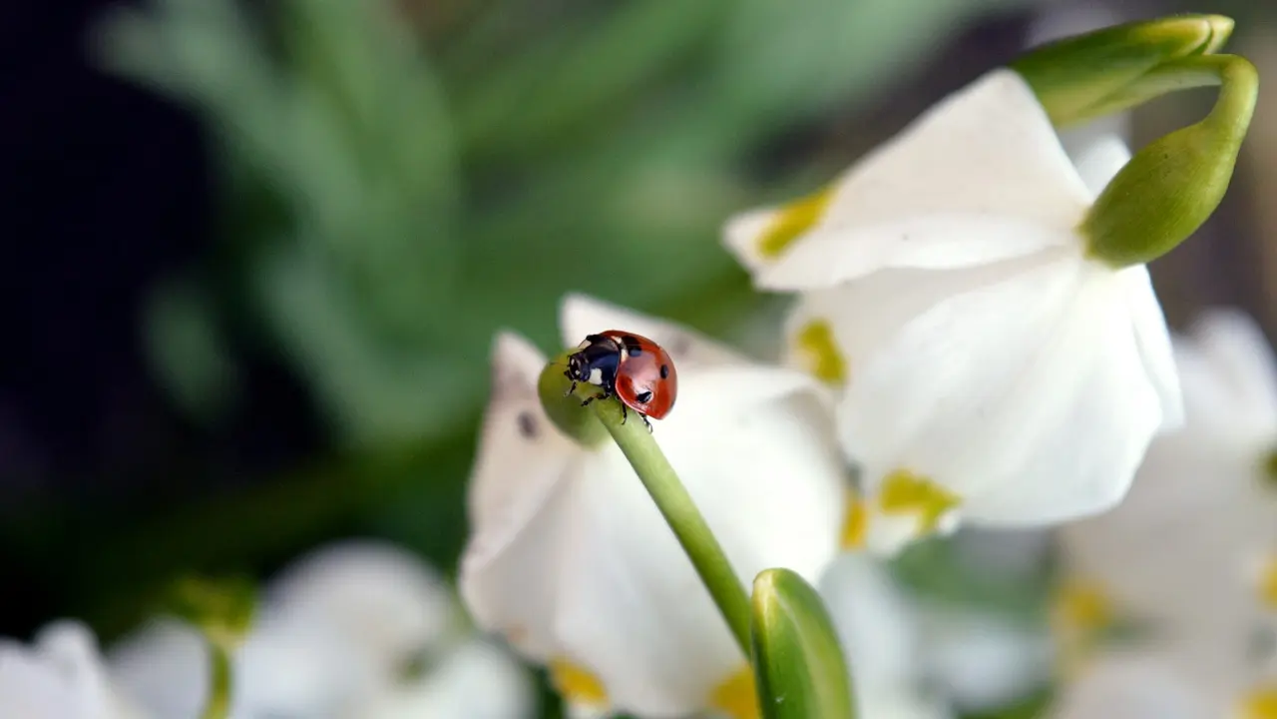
**I need the width of the green flower stem at pixel (x=680, y=515). Give it in cm.**
0.2

**Teleop here, how wide is the pointed green bract at pixel (x=1116, y=64) so I can set the jaws in cm?**
0.5

